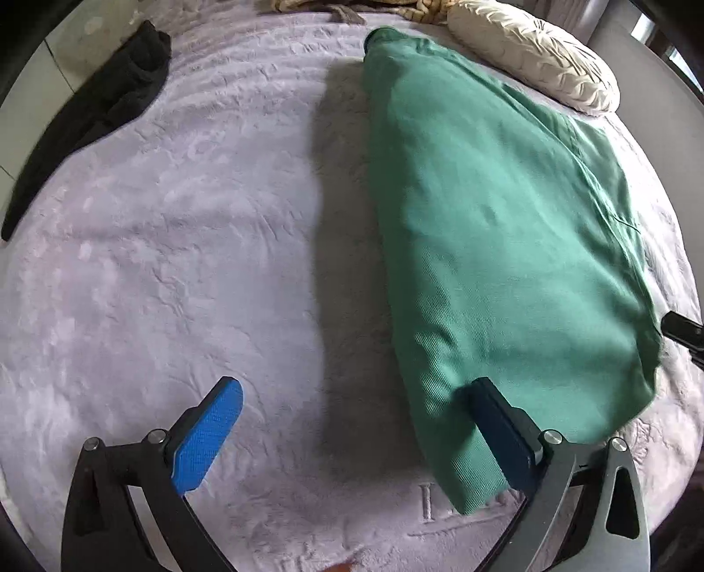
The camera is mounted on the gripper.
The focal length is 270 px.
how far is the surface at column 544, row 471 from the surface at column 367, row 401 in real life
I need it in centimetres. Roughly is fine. I'd say 10 centimetres.
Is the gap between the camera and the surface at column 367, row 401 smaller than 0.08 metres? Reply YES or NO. NO
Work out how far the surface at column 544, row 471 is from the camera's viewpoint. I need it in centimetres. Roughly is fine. The depth is 5 centimetres.
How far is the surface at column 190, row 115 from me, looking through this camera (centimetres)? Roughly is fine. It's 20 centimetres away.
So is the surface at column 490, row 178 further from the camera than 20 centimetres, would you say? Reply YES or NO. NO
